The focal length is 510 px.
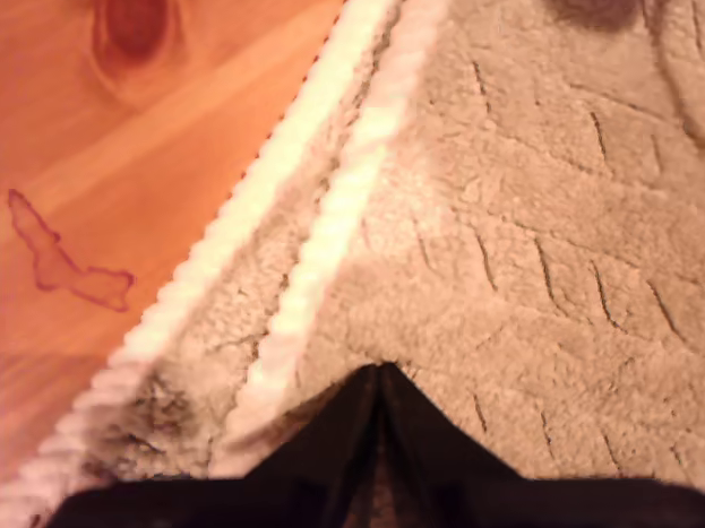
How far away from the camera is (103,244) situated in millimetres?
128

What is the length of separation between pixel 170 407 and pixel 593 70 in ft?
0.480

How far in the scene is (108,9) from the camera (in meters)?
0.132

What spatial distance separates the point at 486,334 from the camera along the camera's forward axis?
0.138m

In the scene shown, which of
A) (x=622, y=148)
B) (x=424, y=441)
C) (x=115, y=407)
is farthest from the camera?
(x=622, y=148)

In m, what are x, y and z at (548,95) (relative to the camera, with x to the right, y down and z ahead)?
(0.056, -0.048, 0.146)

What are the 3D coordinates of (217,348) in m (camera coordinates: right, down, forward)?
(-0.032, 0.020, 0.122)

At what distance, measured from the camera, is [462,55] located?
0.140 metres

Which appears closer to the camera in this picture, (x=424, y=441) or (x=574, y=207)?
(x=424, y=441)

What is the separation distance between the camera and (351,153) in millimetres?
134

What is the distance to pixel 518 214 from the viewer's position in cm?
14.2

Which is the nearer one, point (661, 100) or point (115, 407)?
point (115, 407)

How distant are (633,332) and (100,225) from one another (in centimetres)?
14.6

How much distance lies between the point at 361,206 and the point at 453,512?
84 mm

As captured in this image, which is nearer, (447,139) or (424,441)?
(424,441)

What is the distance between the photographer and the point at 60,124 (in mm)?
129

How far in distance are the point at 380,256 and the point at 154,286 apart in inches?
2.26

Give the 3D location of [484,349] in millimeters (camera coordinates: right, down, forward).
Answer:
(36, 23, 138)

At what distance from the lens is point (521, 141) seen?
0.143m

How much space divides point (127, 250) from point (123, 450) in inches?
1.87

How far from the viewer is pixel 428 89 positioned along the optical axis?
0.139 m

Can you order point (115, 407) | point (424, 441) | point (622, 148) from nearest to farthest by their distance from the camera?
point (424, 441) < point (115, 407) < point (622, 148)

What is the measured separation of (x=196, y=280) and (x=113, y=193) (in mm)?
30
